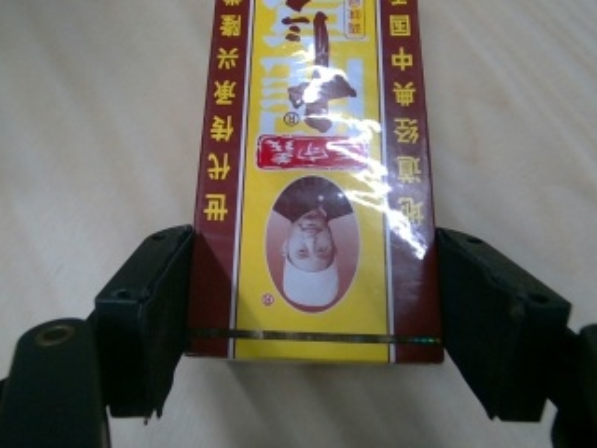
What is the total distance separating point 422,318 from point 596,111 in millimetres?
106

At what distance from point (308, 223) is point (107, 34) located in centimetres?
11.6

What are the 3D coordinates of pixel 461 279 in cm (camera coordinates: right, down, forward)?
(3.1, 1.0, 7.9)

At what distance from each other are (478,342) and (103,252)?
10.5 cm

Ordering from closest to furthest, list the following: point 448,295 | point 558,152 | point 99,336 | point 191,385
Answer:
point 99,336 → point 448,295 → point 191,385 → point 558,152

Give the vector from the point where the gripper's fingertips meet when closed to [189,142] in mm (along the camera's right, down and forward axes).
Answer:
(-37, -33, 20)

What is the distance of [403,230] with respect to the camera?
8.7cm

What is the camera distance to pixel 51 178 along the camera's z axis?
5.05 inches

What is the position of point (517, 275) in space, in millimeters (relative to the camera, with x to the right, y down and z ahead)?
(38, 9, 73)

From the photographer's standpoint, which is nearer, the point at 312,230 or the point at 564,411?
the point at 564,411

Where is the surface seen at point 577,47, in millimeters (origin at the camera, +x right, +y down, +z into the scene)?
(95, -60, 144)

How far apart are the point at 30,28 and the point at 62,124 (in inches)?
1.77

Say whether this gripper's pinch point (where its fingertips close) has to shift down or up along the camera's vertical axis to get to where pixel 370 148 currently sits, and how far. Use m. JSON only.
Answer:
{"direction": "up", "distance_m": 0.023}

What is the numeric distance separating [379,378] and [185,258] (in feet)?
0.217

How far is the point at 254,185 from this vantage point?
89mm

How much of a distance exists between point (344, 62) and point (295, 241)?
0.045m

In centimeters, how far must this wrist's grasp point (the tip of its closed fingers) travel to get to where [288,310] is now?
3.3

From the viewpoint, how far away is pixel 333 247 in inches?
3.35

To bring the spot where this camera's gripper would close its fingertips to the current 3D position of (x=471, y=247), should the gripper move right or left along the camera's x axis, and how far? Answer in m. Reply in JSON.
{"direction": "right", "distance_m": 0.033}

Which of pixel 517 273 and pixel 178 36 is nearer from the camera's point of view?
pixel 517 273

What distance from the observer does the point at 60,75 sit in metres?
0.139

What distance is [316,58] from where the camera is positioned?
0.097m

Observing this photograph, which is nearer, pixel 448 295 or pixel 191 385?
pixel 448 295

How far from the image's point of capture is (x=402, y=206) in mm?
88

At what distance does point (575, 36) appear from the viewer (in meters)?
0.146

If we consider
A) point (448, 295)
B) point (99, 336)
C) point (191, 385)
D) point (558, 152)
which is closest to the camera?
point (99, 336)

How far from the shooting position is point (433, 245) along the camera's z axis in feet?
0.283
